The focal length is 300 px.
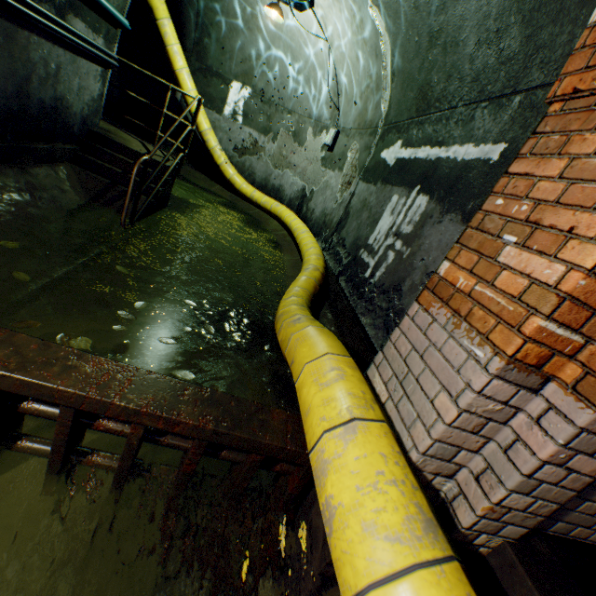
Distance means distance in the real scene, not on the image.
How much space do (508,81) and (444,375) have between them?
2758 millimetres

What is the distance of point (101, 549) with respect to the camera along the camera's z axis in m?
1.43

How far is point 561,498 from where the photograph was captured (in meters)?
1.27

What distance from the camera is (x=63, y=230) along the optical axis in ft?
11.3

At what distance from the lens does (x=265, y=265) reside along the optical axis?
223 inches

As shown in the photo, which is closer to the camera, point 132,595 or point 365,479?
point 365,479

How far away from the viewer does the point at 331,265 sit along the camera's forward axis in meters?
5.55

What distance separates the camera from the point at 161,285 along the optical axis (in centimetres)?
370

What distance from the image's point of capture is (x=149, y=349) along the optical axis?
8.82 feet

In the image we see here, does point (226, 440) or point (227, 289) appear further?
point (227, 289)

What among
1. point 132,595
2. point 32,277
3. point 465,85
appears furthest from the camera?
point 465,85

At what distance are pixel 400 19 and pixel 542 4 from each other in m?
2.67

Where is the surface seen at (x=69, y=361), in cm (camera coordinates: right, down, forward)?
(-105, 29, 136)

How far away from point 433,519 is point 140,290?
11.2ft

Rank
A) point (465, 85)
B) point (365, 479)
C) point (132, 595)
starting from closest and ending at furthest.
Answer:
point (365, 479) < point (132, 595) < point (465, 85)

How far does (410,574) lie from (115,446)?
69.9 inches

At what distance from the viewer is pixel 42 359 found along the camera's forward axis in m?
1.31

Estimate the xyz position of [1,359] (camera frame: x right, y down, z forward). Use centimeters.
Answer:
(-122, 26, 123)

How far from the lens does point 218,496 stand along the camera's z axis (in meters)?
1.75

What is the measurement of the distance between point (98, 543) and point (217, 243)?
5117 millimetres

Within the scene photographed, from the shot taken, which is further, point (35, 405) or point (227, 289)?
point (227, 289)

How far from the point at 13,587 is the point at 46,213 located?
11.9ft

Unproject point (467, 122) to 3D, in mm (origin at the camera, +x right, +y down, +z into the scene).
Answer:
(1709, -1775, 3014)
